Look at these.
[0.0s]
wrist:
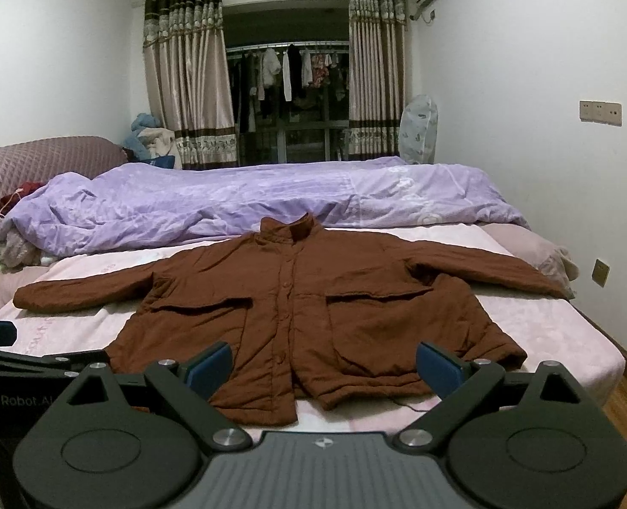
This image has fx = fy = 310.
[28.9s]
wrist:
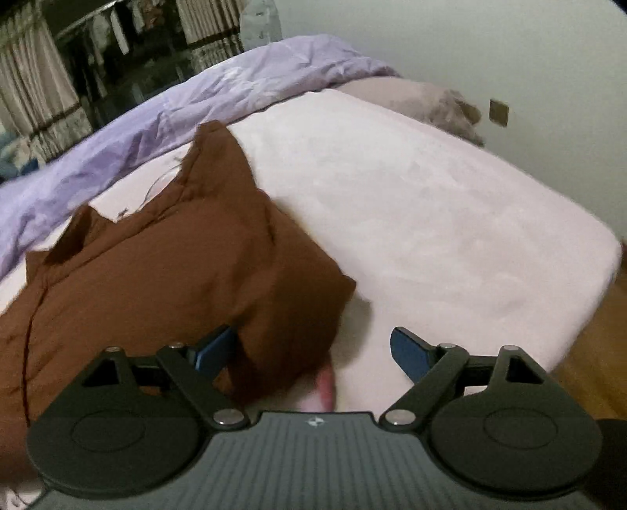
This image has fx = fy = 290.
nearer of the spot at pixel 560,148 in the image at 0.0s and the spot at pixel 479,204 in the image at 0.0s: The spot at pixel 479,204 in the image at 0.0s
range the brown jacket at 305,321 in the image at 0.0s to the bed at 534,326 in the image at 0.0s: 35.8 cm
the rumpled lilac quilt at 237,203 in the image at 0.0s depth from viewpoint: 94.2 cm
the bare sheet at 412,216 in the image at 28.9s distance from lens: 23.1 cm
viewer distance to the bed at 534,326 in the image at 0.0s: 40.0 cm
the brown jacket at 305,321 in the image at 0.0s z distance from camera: 42.9 cm
